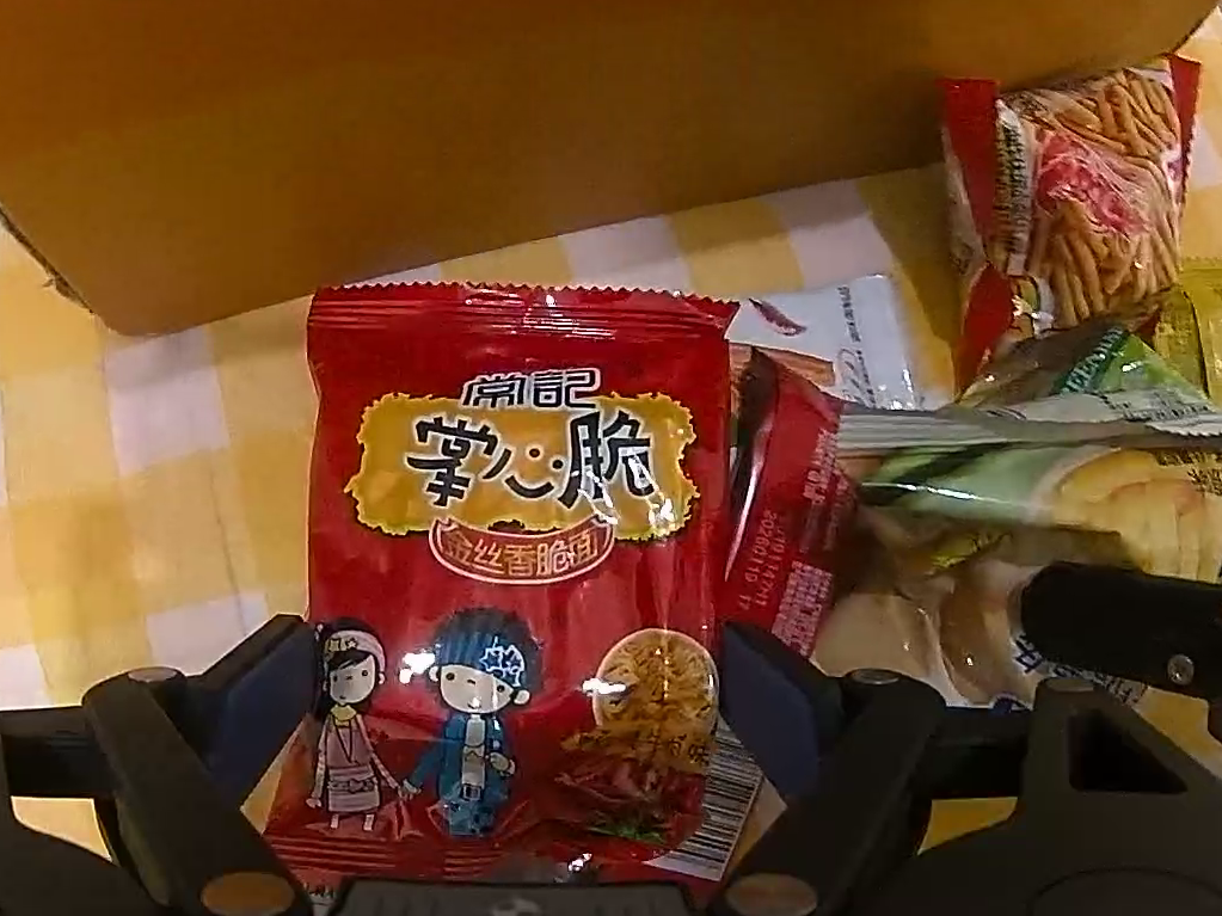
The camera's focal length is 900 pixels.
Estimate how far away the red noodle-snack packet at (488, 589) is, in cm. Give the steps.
Real size ≈ 7.3 cm
Opposite edges: (311, 580), (716, 601)
Size in the image = √((716 - 311)² + (601 - 580)²) = 406 px
Distance from the camera = focal length × real size / size in the image = 900 × 7.3 / 406 = 16.2 cm
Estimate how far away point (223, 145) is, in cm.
13.9
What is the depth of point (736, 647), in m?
0.13
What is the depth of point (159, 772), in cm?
7.7
